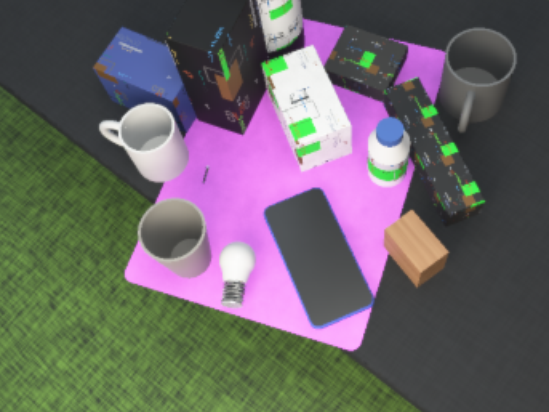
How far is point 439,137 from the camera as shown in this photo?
2.762 ft

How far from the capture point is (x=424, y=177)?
842mm

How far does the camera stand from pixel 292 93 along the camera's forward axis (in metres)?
0.849

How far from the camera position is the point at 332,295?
2.664 ft

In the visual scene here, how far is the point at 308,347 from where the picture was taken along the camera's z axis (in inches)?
55.72

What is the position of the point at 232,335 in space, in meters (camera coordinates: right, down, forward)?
(-0.080, 0.255, 1.442)

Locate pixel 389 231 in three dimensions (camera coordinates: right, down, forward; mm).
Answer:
(125, 28, 786)

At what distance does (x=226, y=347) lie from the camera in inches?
56.46

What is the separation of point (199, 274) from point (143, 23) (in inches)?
14.70

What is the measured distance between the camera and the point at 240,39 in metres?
0.801

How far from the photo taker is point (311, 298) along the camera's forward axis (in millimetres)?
813
